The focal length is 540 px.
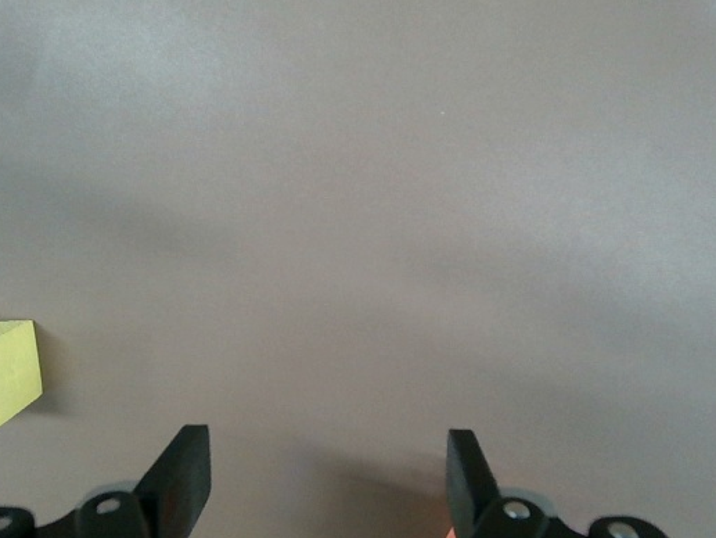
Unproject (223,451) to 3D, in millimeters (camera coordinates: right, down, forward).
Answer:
(-111, 150, 444)

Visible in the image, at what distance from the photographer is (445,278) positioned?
1.367 feet

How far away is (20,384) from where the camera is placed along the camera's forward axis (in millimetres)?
403

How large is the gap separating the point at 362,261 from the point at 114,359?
0.21m

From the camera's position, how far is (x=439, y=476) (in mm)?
450

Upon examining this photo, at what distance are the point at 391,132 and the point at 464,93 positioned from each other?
60mm

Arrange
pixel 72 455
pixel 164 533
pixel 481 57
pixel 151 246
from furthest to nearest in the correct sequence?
pixel 72 455 > pixel 151 246 > pixel 481 57 > pixel 164 533

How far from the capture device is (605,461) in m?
0.45

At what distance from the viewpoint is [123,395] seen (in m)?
0.43

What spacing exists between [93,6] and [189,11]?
6.8 centimetres

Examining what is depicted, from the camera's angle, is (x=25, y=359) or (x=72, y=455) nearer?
(x=25, y=359)

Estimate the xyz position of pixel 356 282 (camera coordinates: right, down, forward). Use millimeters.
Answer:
(-1, 10, 417)

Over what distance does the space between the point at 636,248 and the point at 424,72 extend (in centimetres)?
21.2

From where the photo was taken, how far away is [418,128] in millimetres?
394

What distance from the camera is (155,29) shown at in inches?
14.94

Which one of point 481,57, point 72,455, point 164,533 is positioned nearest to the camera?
point 164,533

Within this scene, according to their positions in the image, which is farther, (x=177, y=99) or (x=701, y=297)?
(x=701, y=297)

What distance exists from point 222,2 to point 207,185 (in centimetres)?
13.0

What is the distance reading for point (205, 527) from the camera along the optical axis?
1.503 ft

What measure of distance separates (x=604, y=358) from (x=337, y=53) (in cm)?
31.5

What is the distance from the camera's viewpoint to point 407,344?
42.7 centimetres

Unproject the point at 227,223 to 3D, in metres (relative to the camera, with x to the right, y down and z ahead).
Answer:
(-0.099, -0.034, 0.407)
